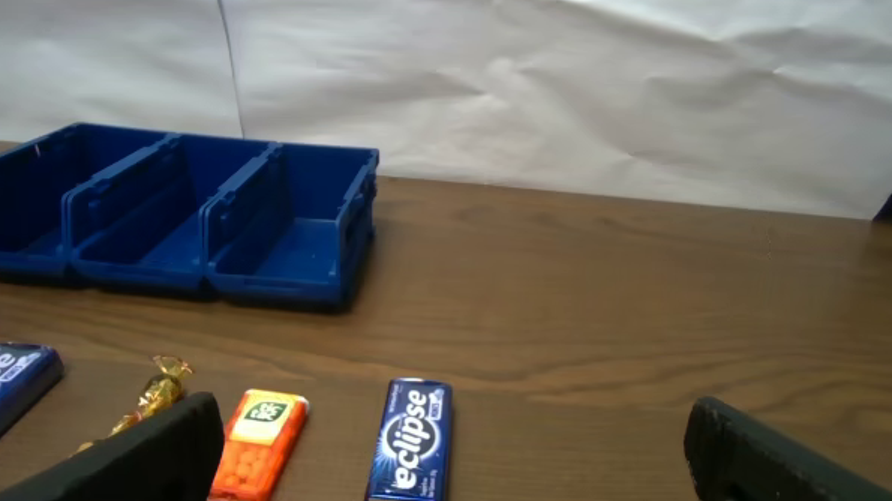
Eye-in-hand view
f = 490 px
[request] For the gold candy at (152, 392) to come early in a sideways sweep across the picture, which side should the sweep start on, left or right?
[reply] left
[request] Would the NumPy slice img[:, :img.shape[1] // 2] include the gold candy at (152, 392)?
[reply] yes
